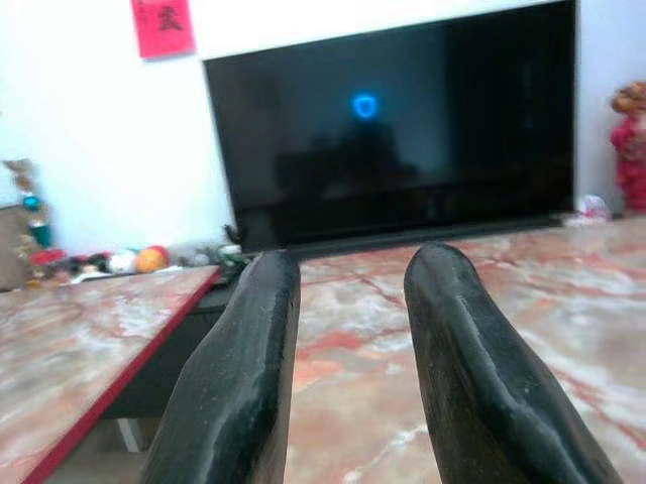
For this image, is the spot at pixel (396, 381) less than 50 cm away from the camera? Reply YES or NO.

YES

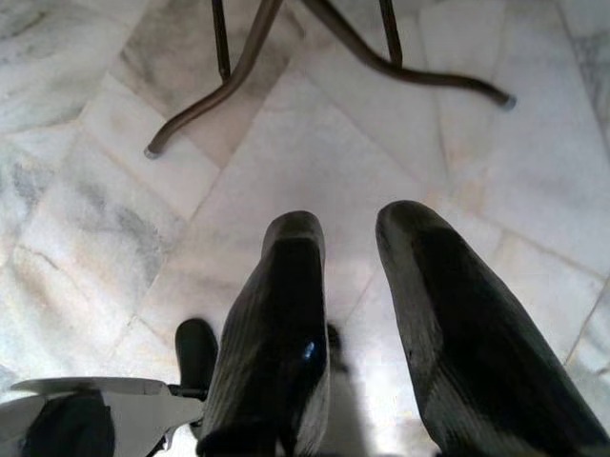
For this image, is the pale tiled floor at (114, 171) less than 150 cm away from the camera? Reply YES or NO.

YES

